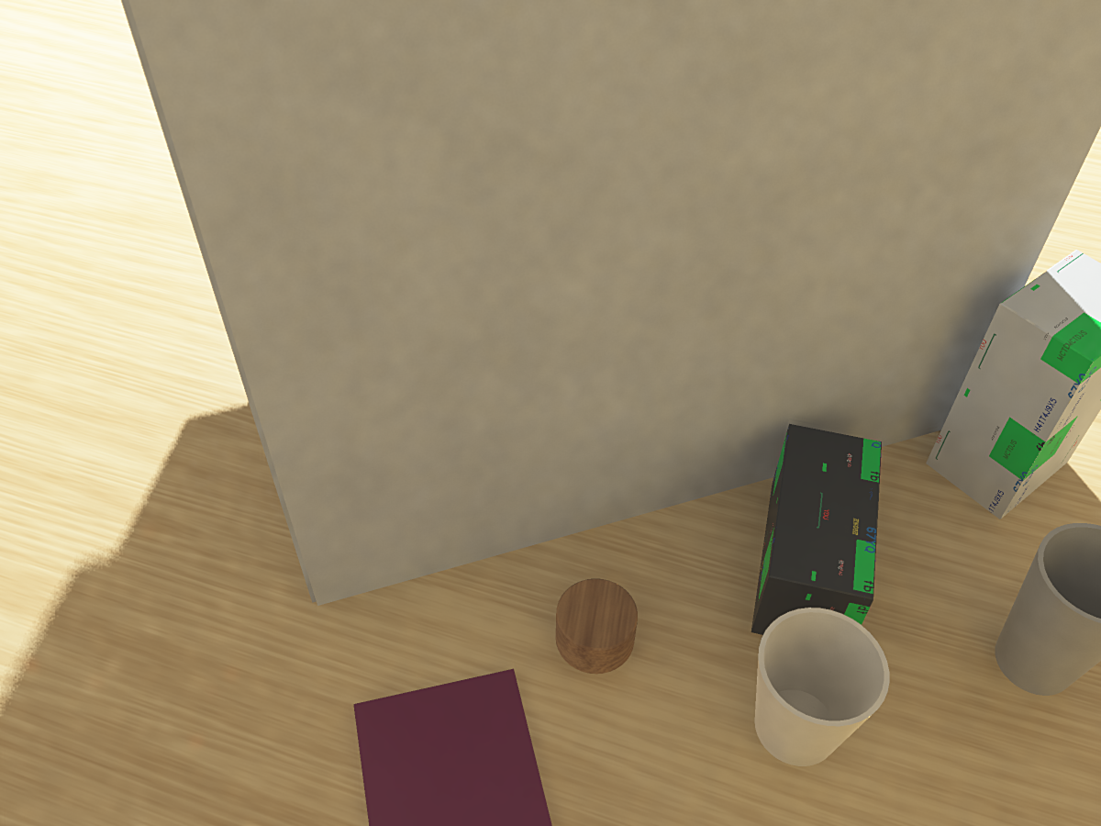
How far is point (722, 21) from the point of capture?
45.2cm

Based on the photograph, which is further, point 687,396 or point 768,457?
point 768,457

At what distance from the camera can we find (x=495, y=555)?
0.705 meters

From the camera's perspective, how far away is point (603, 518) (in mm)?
715

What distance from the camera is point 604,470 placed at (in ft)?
2.209

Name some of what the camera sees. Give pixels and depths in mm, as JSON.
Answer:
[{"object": "cylinder", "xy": [595, 626], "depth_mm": 632}, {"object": "box", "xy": [1028, 389], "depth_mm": 654}]

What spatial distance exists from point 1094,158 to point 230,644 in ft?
3.066

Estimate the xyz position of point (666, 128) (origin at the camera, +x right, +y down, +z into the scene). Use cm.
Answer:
(5.5, -13.6, 48.5)

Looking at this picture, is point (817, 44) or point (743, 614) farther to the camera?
point (743, 614)

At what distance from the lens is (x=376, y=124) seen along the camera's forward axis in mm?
432

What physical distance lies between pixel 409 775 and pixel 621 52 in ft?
1.370

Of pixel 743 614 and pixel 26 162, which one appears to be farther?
pixel 26 162

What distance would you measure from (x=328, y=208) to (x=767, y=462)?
0.400 meters

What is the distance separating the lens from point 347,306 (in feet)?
1.638

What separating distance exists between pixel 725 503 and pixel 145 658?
1.332 ft

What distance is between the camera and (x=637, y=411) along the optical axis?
0.639 metres

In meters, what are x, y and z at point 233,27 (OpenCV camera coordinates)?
(-0.119, -0.145, 0.383)

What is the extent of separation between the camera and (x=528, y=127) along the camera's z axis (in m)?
0.458
